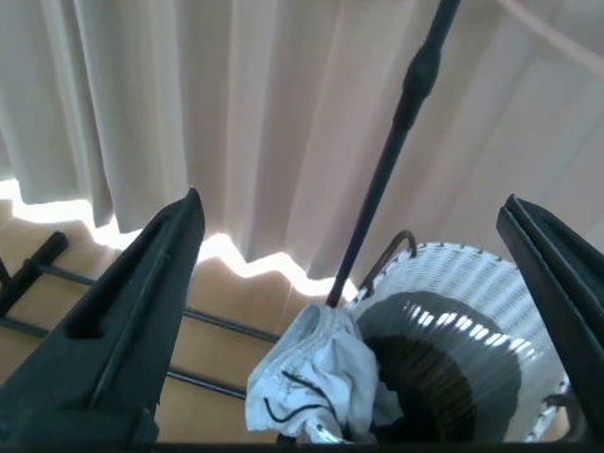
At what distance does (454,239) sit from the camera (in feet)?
3.295

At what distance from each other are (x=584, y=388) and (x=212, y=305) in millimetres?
970

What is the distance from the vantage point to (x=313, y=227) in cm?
106.9

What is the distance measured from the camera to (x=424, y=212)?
968mm

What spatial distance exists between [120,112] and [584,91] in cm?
92.7

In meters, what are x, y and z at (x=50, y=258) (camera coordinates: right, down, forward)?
(-0.634, 0.082, 1.071)

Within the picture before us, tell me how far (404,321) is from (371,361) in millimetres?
340

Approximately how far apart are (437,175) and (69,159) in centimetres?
86.9

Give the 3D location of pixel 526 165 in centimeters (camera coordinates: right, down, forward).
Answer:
(47.4, -12.8, 83.4)

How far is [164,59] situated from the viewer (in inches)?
31.98

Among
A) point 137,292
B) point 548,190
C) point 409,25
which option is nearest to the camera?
point 137,292

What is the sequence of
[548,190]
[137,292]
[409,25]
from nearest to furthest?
[137,292], [409,25], [548,190]

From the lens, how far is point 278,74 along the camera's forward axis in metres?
0.796

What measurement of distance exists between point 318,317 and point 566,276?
382 mm

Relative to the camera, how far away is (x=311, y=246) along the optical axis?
112.2 centimetres

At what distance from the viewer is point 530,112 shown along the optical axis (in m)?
0.754

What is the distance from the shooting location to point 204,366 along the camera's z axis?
0.938 m

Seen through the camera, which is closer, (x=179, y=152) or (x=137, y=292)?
(x=137, y=292)

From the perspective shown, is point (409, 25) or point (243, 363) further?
point (243, 363)

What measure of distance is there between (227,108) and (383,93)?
0.321 m

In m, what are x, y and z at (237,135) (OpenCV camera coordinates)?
(-0.139, -0.198, 0.907)

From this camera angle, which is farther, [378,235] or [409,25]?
[378,235]

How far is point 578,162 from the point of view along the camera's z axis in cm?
81.0
